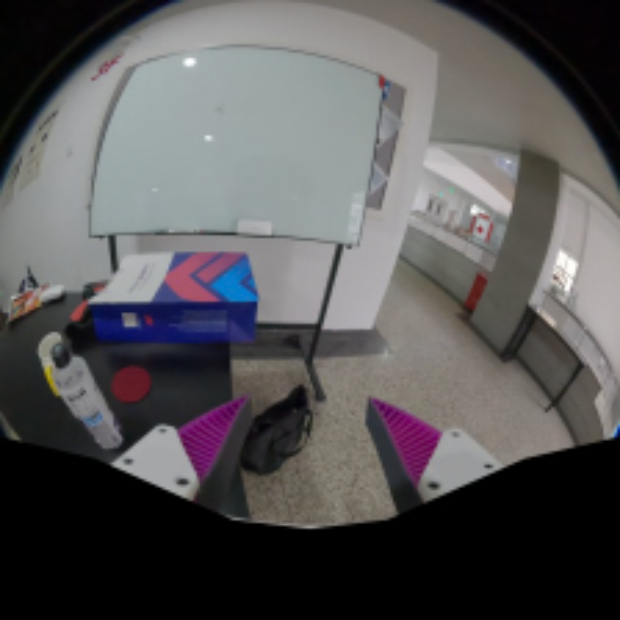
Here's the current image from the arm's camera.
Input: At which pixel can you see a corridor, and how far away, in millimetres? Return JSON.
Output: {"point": [438, 319], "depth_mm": 2708}
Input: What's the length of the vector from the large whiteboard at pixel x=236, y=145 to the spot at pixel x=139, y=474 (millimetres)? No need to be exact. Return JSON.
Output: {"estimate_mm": 969}
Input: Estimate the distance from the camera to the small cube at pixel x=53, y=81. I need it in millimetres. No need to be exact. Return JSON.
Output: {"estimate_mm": null}
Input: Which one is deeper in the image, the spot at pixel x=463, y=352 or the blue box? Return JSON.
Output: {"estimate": "spot at pixel x=463, y=352"}
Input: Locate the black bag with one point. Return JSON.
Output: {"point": [278, 430]}
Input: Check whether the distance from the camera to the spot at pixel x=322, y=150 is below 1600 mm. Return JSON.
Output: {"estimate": true}
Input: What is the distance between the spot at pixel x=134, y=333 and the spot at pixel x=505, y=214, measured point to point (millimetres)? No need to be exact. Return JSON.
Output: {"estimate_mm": 4456}
